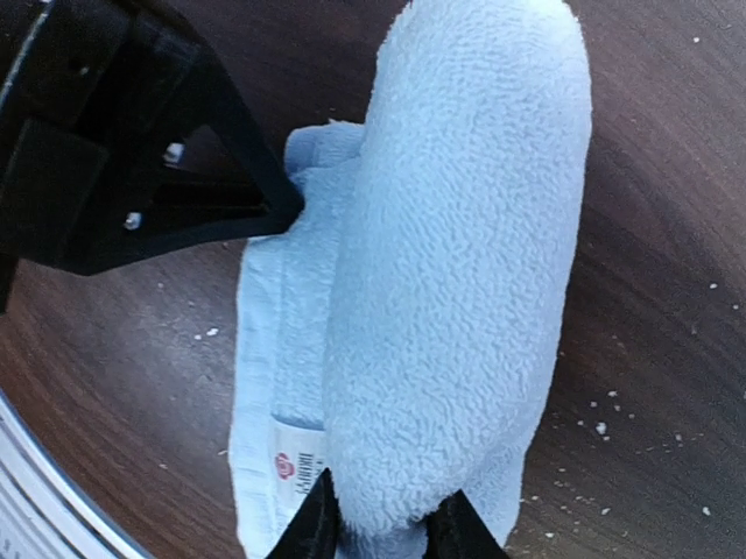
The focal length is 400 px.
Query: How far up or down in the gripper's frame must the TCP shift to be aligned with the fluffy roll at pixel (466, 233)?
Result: Up: 6.5 centimetres
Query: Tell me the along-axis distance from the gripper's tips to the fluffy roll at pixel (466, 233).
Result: About 1.0 centimetres
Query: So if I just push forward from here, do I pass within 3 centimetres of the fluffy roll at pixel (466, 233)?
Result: No
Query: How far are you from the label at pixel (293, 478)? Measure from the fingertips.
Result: About 4.7 centimetres
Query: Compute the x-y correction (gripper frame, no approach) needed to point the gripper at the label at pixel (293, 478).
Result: Left: 3.1 centimetres, then down: 2.6 centimetres
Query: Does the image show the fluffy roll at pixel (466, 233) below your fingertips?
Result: No
